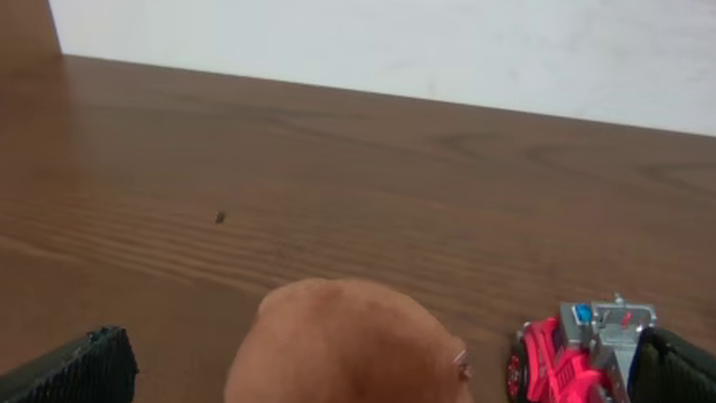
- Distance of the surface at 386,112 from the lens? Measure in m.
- Roughly 0.57 m from the viewpoint.
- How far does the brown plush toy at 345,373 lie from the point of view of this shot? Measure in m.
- Roughly 0.20 m from the viewpoint.
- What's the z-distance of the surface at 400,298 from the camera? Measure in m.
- The camera is 0.23 m from the surface at 400,298.
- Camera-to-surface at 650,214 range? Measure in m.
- The depth is 0.43 m.
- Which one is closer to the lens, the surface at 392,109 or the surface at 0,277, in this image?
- the surface at 0,277
